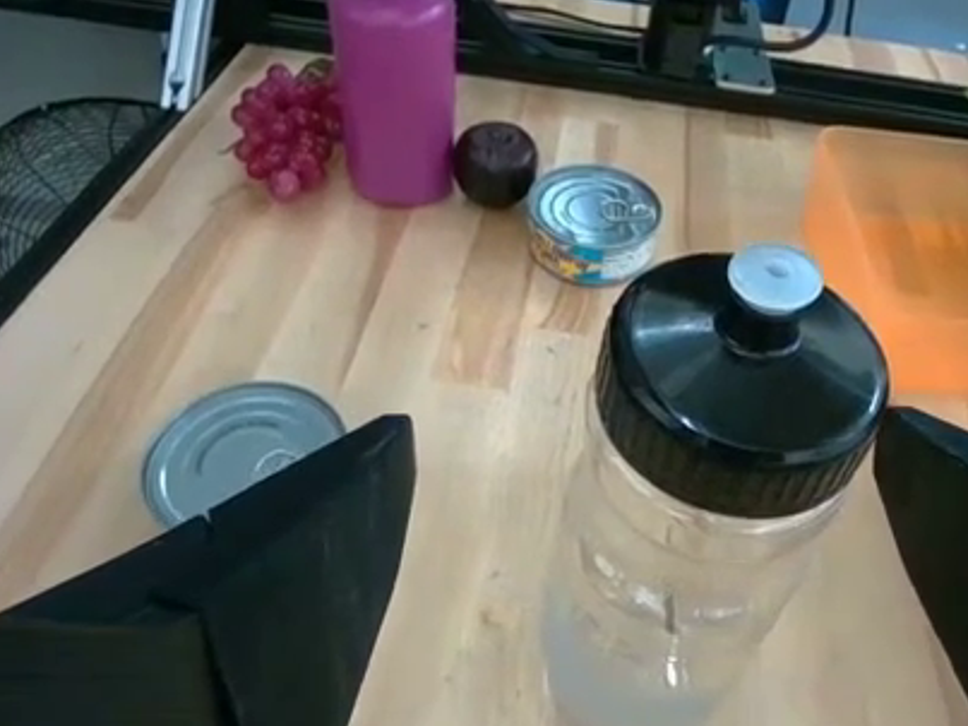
Query: How far should the fingers shift up or down, in the wrist frame, to be in line with the pink bottle, in cm?
Result: Up: 3.5 cm
Query: Does the end effector need a leftward or rightward shift to align with the pink bottle?
Result: Left
